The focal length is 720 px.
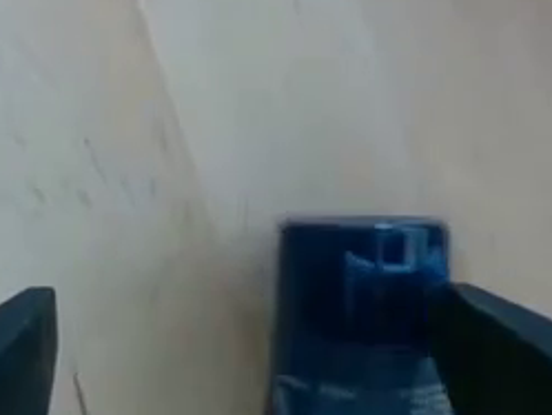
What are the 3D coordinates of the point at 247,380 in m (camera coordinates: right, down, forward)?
(-0.006, 0.032, 0.135)

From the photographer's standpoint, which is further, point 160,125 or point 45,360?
point 160,125

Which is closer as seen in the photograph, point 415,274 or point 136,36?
point 415,274

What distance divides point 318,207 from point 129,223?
0.036 metres

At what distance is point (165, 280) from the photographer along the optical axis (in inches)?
5.35

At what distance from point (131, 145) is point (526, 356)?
82 millimetres

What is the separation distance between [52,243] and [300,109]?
0.055 m

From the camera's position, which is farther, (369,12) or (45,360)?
(369,12)

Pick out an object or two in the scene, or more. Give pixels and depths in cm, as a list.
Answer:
- dark blue-black flat squeeze tube (351, 407): 11.4 cm

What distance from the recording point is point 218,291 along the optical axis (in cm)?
13.7

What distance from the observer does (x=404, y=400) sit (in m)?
0.114

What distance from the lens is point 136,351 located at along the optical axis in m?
0.134

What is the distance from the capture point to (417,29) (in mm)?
148

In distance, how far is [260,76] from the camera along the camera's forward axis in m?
0.144

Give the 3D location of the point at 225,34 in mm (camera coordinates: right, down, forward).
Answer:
(-10, -34, 144)

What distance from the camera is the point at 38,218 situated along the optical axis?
5.31 inches

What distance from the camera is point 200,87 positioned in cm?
14.2

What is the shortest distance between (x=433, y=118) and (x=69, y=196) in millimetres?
73
